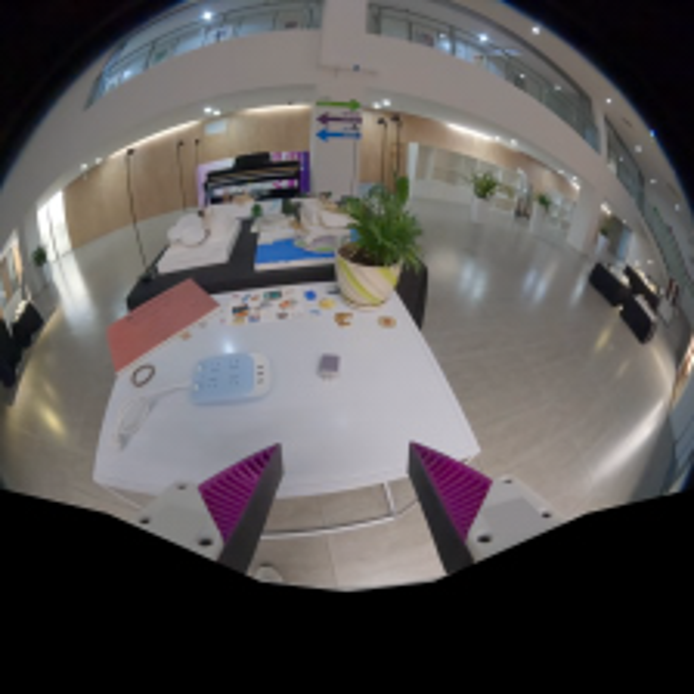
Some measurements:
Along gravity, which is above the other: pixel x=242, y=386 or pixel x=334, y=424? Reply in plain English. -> Pixel x=242, y=386 is higher.
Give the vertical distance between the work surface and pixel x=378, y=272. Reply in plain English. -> It's 5.4 inches up.
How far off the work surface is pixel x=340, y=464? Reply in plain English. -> Its height is 0.0 inches.
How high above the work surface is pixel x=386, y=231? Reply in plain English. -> Its height is 9.1 inches.
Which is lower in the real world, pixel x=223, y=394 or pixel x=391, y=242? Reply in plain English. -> Pixel x=223, y=394 is lower.
